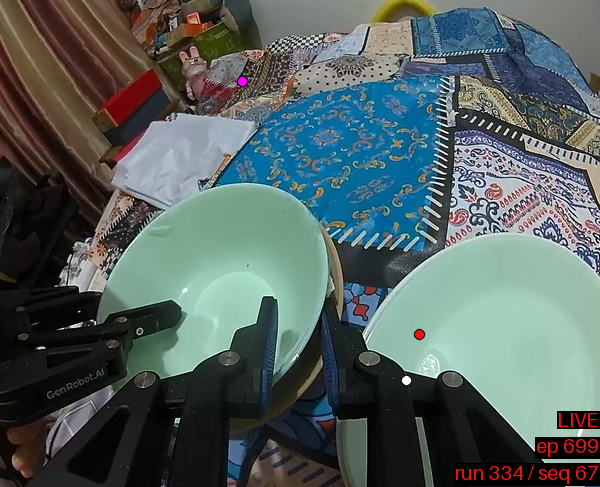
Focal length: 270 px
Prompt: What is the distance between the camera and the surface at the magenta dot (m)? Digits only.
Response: 0.837

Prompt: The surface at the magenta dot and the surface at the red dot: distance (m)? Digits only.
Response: 0.982

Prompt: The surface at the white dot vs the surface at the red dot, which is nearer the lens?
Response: surface at the white dot

